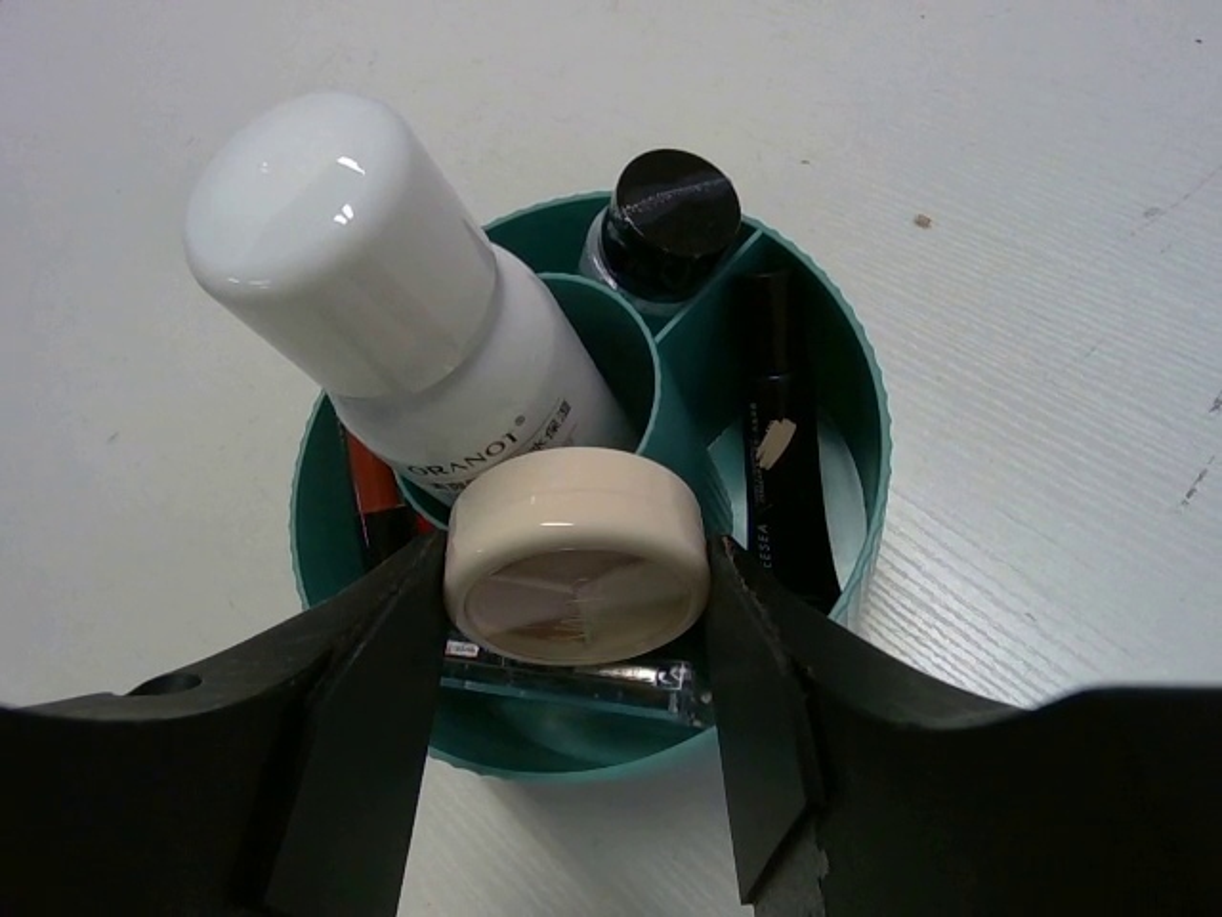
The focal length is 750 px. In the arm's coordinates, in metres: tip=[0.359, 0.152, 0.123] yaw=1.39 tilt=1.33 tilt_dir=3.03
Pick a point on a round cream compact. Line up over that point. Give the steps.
Round cream compact: at (577, 570)
Spot straight below the gripper: (579, 552)
Offset right in the image ~ 0.004 m
Offset up in the image ~ -0.007 m
Image right, in the arm's axes = (cos(yaw), sin(yaw)) = (cos(1.39), sin(1.39)) = (0.180, 0.984)
Image up, in the arm's axes = (-sin(yaw), cos(yaw)) = (-0.984, 0.180)
Move = offset right * image right + offset up * image up = 0.004 * (0.180, 0.984) + (-0.007) * (-0.984, 0.180) = (0.008, 0.003) m
Goal = tip + move = (0.359, 0.152) + (0.008, 0.003) = (0.367, 0.155) m
Length of the move = sqrt(0.008**2 + 0.003**2) = 0.009 m
Lined up before moving (within 0.02 m)? 0.009 < 0.02, so yes
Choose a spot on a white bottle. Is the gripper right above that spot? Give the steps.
White bottle: at (382, 268)
Spot straight below the gripper: (579, 552)
Offset right in the image ~ -0.004 m
Offset up in the image ~ 0.016 m
Image right, in the arm's axes = (cos(yaw), sin(yaw)) = (cos(1.39), sin(1.39)) = (0.180, 0.984)
Image up, in the arm's axes = (-sin(yaw), cos(yaw)) = (-0.984, 0.180)
Move = offset right * image right + offset up * image up = -0.004 * (0.180, 0.984) + 0.016 * (-0.984, 0.180) = (-0.016, -0.001) m
Goal = tip + move = (0.359, 0.152) + (-0.016, -0.001) = (0.343, 0.151) m
Length of the move = sqrt((-0.016)**2 + (-0.001)**2) = 0.016 m
Lined up (within 0.02 m)? 0.016 < 0.02, so yes
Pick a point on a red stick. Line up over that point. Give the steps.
Red stick: at (373, 501)
Spot straight below the gripper: (579, 552)
Offset right in the image ~ -0.064 m
Offset up in the image ~ 0.026 m
Image right, in the arm's axes = (cos(yaw), sin(yaw)) = (cos(1.39), sin(1.39)) = (0.180, 0.984)
Image up, in the arm's axes = (-sin(yaw), cos(yaw)) = (-0.984, 0.180)
Move = offset right * image right + offset up * image up = -0.064 * (0.180, 0.984) + 0.026 * (-0.984, 0.180) = (-0.037, -0.058) m
Goal = tip + move = (0.359, 0.152) + (-0.037, -0.058) = (0.322, 0.094) m
Length of the move = sqrt((-0.037)**2 + (-0.058)**2) = 0.069 m
Lined up before moving (within 0.02 m)? 0.069 >= 0.02, so no
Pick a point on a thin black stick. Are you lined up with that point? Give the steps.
Thin black stick: at (774, 459)
Spot straight below the gripper: (579, 552)
Offset right in the image ~ 0.037 m
Offset up in the image ~ 0.034 m
Image right, in the arm's axes = (cos(yaw), sin(yaw)) = (cos(1.39), sin(1.39)) = (0.180, 0.984)
Image up, in the arm's axes = (-sin(yaw), cos(yaw)) = (-0.984, 0.180)
Move = offset right * image right + offset up * image up = 0.037 * (0.180, 0.984) + 0.034 * (-0.984, 0.180) = (-0.027, 0.043) m
Goal = tip + move = (0.359, 0.152) + (-0.027, 0.043) = (0.332, 0.195) m
Length of the move = sqrt((-0.027)**2 + 0.043**2) = 0.051 m
Lined up (within 0.02 m)? 0.051 >= 0.02, so no
